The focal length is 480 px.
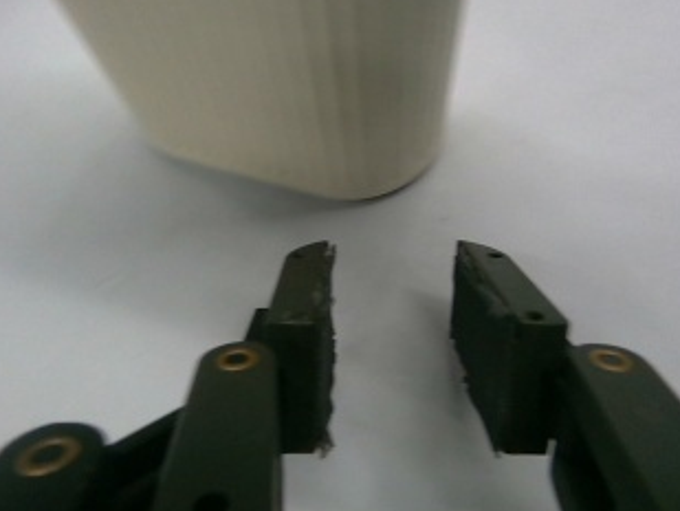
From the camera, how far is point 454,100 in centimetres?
15.0

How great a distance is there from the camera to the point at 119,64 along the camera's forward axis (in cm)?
11.7

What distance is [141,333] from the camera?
12.2 centimetres

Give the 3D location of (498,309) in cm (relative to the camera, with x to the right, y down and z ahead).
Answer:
(2.5, 0.8, 7.4)

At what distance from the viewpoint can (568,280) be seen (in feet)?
0.388

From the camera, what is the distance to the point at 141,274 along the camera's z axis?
13.1 centimetres

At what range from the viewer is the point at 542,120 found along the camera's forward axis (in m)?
0.143

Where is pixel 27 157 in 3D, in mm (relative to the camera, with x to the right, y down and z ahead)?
(-100, -32, 155)

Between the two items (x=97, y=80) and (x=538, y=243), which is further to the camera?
(x=97, y=80)

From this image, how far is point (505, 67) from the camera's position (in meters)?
0.154

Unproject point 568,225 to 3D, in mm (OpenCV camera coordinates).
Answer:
(61, -8, 125)

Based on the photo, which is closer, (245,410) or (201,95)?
(245,410)

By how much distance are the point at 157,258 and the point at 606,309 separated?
11.7 cm

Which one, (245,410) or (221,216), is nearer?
(245,410)

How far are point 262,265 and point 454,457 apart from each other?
0.066m

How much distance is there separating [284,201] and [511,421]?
87 mm

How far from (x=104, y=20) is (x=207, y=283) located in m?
0.065

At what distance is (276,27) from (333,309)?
65 millimetres

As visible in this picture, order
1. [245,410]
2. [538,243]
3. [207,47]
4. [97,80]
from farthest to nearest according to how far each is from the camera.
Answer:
[97,80]
[538,243]
[207,47]
[245,410]

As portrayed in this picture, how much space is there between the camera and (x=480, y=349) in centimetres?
8.2

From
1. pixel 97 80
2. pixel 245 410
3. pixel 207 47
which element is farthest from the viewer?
pixel 97 80

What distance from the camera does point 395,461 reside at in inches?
4.05

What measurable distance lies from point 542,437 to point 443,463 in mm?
35
